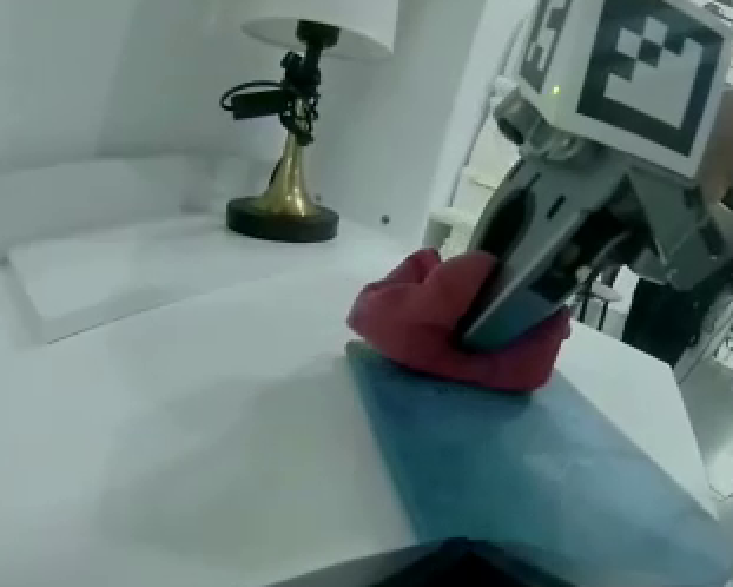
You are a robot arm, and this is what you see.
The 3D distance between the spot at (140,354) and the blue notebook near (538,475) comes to 22.3 centimetres.
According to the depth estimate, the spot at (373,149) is 49.5 centimetres from the camera.
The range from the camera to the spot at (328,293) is 31.1 centimetres.
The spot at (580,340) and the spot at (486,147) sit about 91.0 centimetres from each other.
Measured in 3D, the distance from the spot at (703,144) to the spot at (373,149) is 43.9 centimetres.
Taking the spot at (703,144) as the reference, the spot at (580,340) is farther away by 23.0 centimetres.
